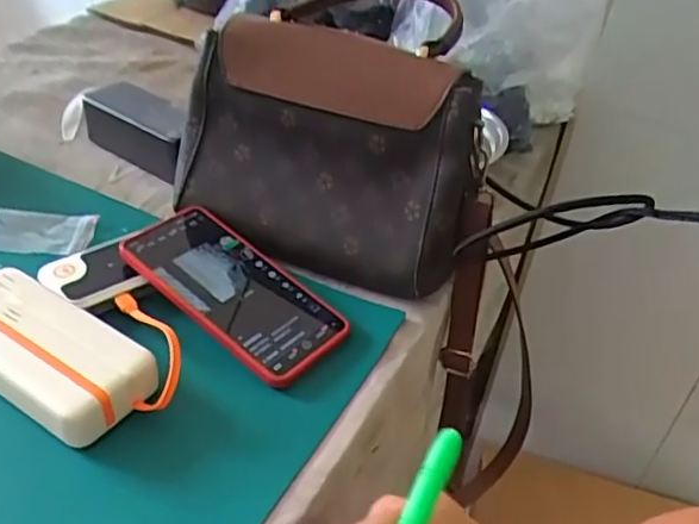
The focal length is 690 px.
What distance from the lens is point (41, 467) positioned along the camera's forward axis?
0.39 m

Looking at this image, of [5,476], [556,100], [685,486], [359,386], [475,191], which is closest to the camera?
[5,476]

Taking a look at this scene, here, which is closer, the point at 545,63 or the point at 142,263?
the point at 142,263

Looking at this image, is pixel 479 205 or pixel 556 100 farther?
pixel 556 100

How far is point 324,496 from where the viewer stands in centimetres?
40.4

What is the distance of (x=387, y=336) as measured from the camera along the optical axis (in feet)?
1.62

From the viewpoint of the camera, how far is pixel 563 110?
0.79 m

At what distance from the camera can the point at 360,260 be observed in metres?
0.51

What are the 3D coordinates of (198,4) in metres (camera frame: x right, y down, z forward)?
(-0.195, -0.333, 0.898)

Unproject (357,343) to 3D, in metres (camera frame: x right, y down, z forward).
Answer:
(0.006, 0.057, 0.482)

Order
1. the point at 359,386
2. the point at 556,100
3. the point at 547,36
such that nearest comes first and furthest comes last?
the point at 359,386 → the point at 547,36 → the point at 556,100

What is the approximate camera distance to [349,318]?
49.6cm

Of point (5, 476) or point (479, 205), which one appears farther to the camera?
point (479, 205)

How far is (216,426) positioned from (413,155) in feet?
0.73

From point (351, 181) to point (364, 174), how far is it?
0.01 m

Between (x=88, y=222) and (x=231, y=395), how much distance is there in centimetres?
21.6

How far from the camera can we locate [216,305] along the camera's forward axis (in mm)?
477

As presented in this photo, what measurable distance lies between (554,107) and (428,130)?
35.9 centimetres

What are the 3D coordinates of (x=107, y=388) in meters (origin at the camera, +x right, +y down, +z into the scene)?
(-0.140, 0.074, 0.404)

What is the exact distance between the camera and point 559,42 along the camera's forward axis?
666 mm

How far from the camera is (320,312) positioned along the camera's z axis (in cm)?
49.4

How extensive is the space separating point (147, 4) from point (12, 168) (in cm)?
32.8

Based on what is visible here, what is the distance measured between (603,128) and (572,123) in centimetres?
8.2
